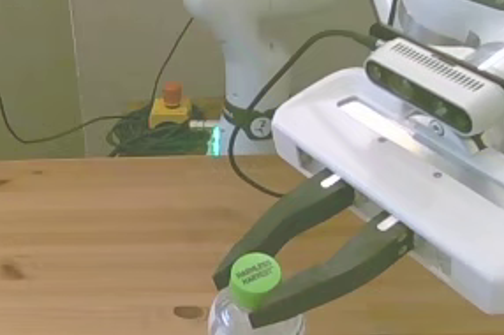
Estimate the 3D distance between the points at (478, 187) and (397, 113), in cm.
7.8
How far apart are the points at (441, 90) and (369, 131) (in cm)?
4.8
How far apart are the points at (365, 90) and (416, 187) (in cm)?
9.5
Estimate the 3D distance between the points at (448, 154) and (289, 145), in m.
0.103
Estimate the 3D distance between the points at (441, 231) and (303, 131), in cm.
12.1
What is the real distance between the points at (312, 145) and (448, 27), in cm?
12.8
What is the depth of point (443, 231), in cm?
37.2
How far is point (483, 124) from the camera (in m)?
0.405
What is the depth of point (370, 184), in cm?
41.0
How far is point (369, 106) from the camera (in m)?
0.460
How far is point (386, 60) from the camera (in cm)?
46.0
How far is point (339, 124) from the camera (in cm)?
45.3
